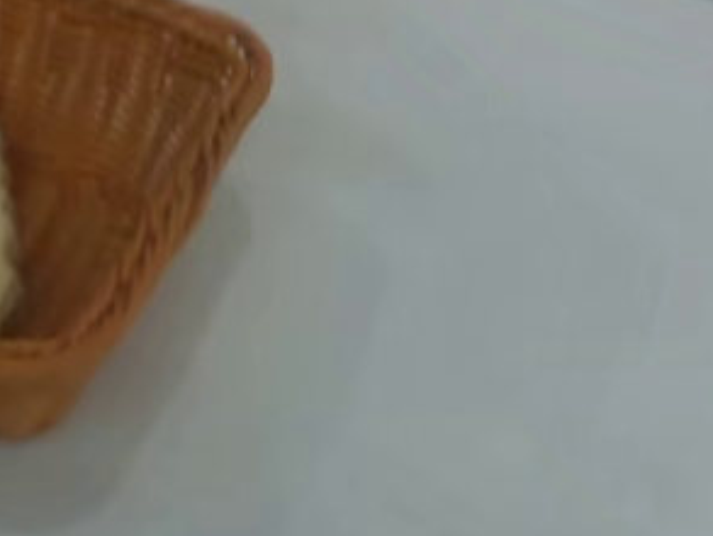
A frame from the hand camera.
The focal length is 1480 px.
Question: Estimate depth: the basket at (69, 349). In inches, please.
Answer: 18 in.

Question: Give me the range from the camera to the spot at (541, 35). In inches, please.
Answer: 29 in.

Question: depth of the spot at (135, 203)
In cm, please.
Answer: 60 cm.

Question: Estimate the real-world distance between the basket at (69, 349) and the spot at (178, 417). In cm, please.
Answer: 11 cm.

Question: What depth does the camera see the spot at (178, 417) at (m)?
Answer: 0.55 m.

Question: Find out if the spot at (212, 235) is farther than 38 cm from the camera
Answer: Yes.

